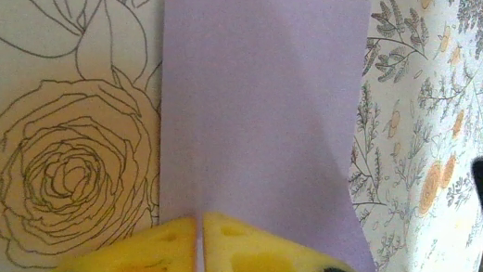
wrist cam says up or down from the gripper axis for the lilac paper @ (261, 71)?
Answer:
up
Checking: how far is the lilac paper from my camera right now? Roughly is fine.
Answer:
approximately 10 cm
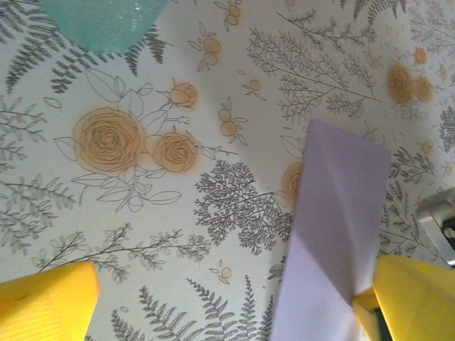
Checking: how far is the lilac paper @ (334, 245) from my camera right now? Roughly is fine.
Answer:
approximately 24 cm
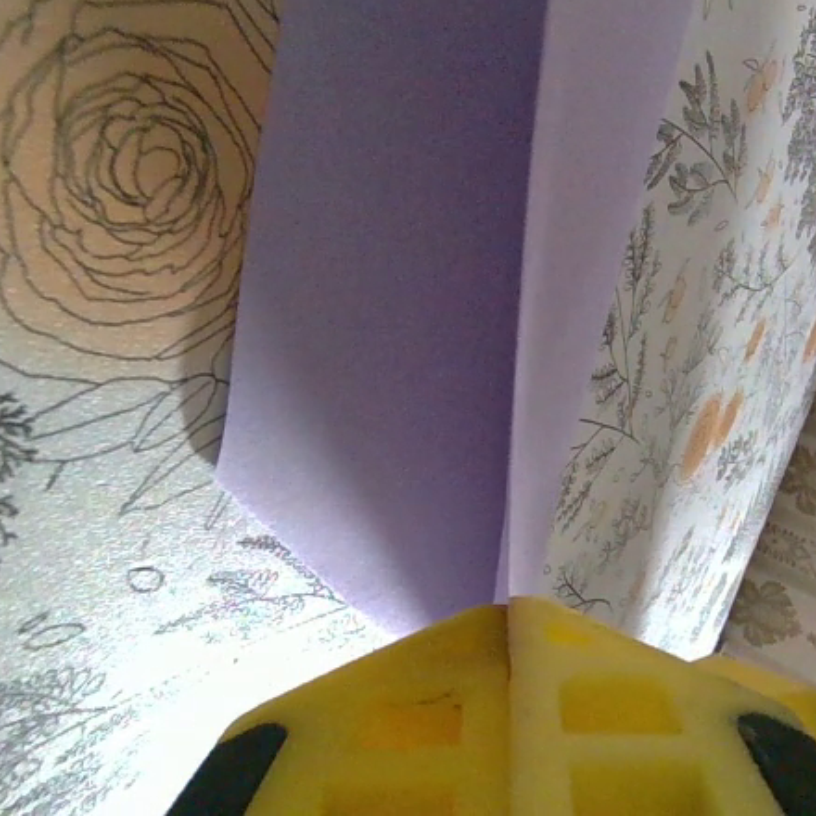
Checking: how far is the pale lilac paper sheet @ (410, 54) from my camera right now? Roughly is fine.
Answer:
approximately 8 cm
